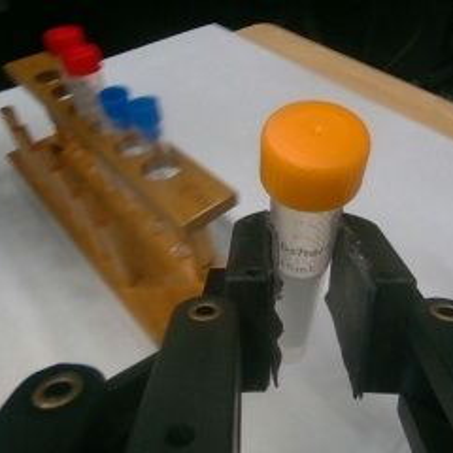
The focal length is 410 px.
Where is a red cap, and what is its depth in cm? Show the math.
Location: (80, 57)
Opposite edges: (65, 64), (101, 55)
Size in the image = √((101 - 65)² + (64 - 55)²) = 37 px
True size ≈ 2.0 cm
Distance from the camera = focal length · true size / size in the image = 410 · 2.0 / 37 = 22.2 cm
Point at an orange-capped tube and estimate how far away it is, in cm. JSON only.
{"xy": [316, 138], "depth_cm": 6.3}
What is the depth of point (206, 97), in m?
0.450
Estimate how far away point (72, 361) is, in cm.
24.1
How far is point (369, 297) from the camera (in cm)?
7.2
